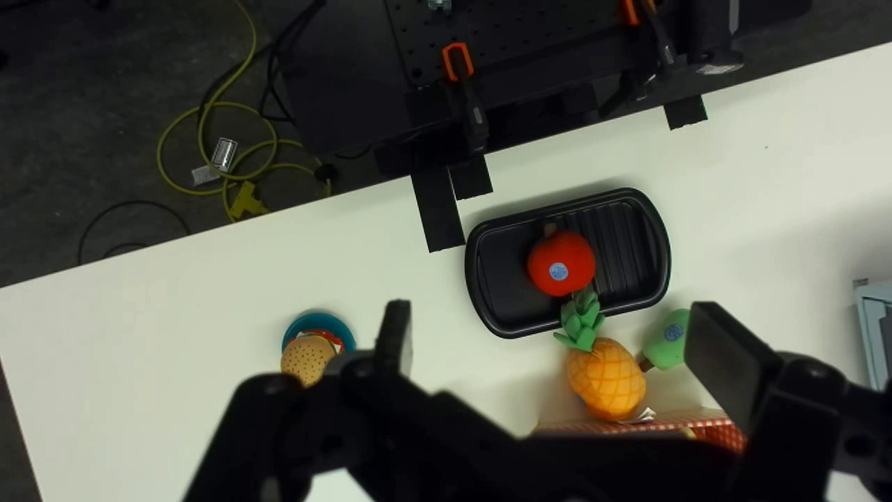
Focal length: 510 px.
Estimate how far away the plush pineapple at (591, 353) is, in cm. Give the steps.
Actual size: about 14.6 cm
Endpoints: (563, 306), (628, 415)
Apparent size = sqrt((628 - 563)^2 + (415 - 306)^2) = 127 px
Distance = focal length * actual size / apparent size = 510 * 14.6 / 127 = 58.6 cm
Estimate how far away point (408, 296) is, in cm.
67.5
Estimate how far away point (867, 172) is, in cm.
65.3
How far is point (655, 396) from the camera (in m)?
0.67
